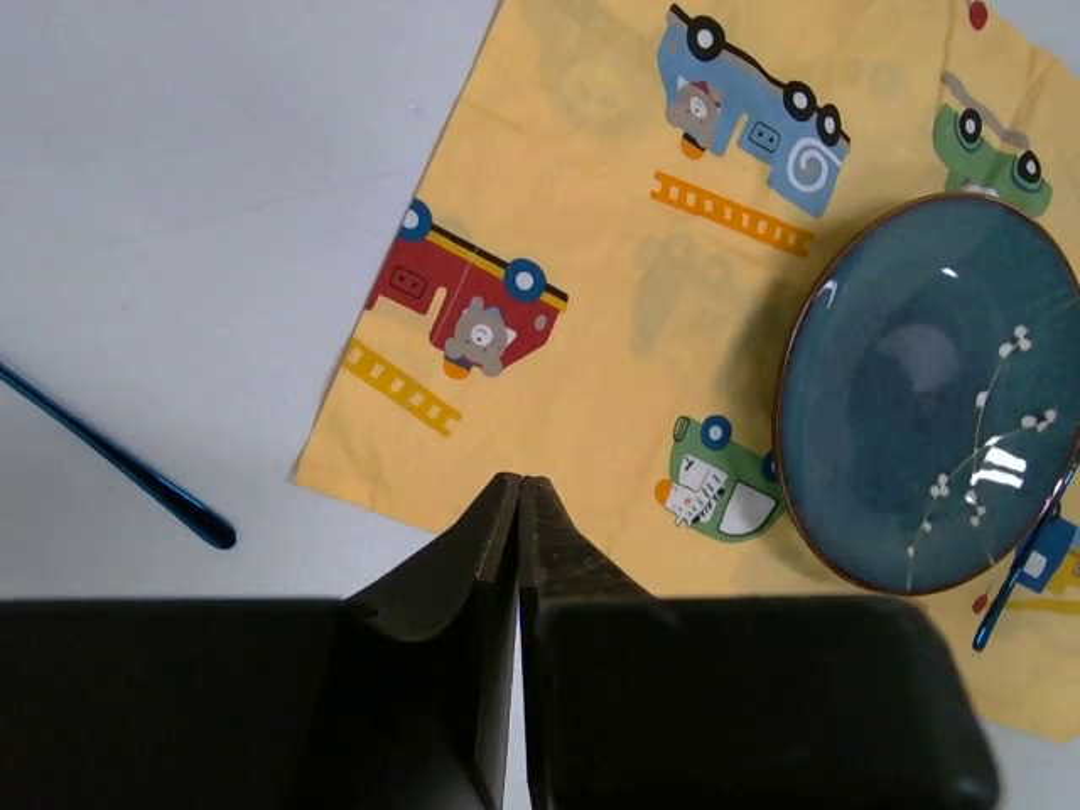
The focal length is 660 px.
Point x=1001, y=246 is 2.1 centimetres above the table.
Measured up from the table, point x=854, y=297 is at 1.8 centimetres.
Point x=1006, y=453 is 1.5 centimetres above the table.
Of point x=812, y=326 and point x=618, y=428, point x=812, y=326 is higher.
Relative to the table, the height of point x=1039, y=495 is 2.6 centimetres.
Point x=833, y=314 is 2.0 centimetres above the table.
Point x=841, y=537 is 2.1 centimetres above the table.
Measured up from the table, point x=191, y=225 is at 0.0 centimetres.
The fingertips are 14.9 centimetres off the table.
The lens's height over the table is 28.9 centimetres.
